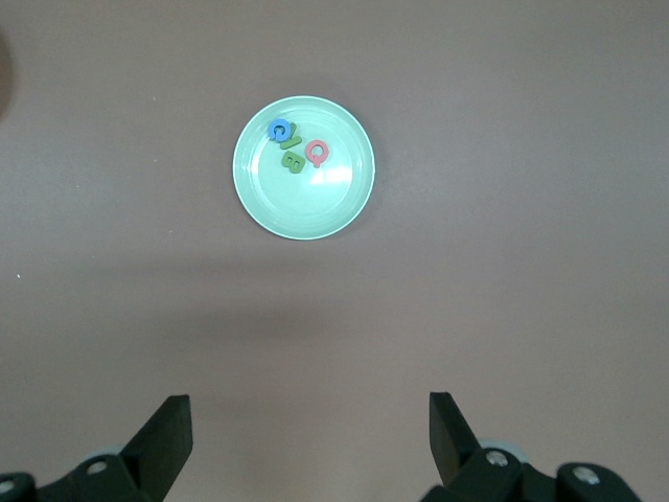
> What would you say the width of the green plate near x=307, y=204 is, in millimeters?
around 198 millimeters
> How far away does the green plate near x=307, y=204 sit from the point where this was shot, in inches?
around 23.1 inches
